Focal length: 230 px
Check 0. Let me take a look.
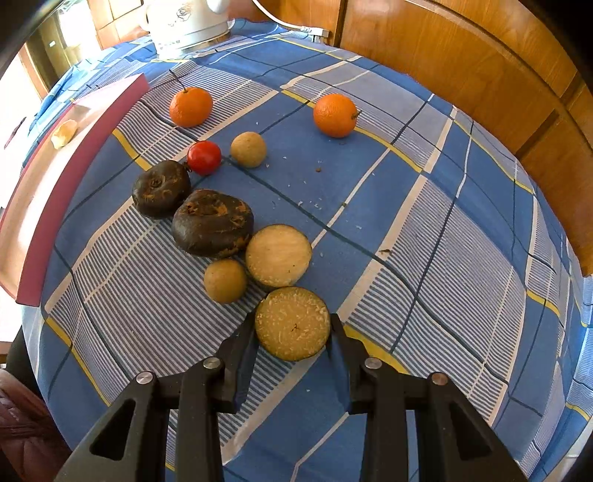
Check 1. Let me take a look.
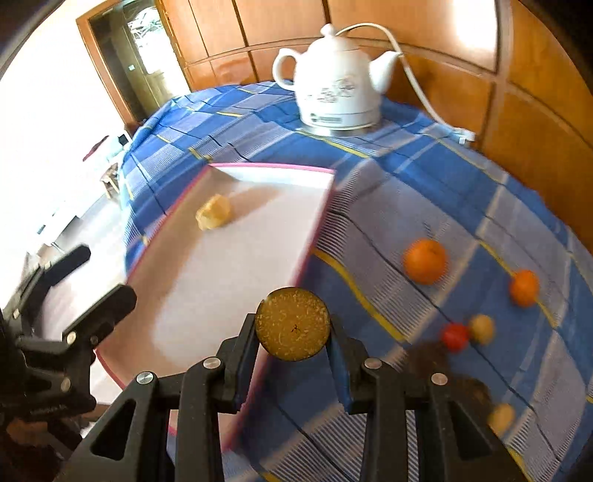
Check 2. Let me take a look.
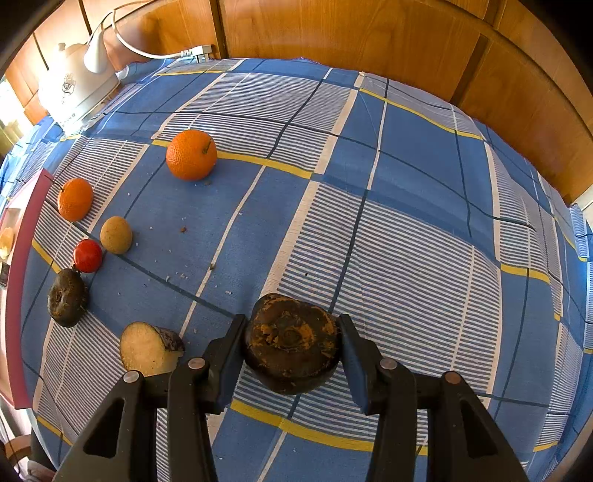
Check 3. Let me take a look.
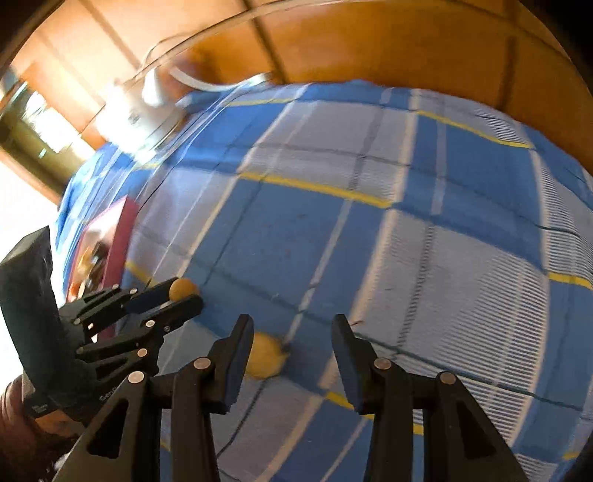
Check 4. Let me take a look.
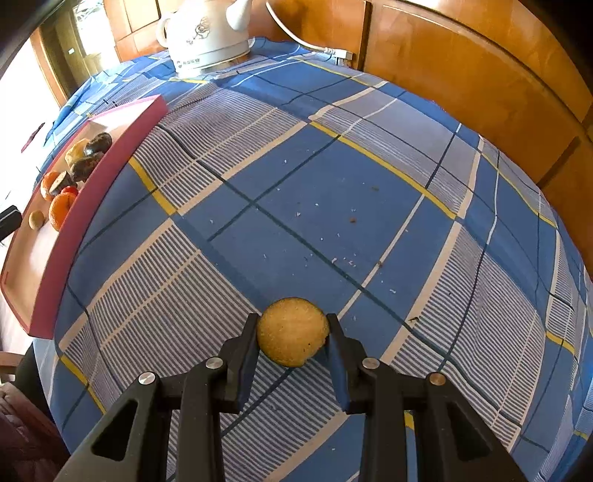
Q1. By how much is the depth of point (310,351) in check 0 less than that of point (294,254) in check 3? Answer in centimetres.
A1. 9.0

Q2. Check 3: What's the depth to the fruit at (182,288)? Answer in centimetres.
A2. 17.8

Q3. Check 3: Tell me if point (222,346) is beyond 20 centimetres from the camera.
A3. No.

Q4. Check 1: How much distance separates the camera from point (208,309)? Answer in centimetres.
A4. 20.7

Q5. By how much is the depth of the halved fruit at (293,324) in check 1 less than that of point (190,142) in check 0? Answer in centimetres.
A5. 6.5

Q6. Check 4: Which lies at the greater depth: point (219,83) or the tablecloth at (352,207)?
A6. point (219,83)

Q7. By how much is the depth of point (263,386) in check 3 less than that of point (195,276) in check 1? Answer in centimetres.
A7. 7.8

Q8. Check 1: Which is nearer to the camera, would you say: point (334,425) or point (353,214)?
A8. point (334,425)

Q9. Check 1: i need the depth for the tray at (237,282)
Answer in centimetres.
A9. 21.7

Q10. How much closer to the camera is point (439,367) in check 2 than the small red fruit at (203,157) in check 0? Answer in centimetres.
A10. 2.8

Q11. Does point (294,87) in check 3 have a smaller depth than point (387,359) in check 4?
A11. No.

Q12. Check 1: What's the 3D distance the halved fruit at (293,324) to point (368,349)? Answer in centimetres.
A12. 10.0

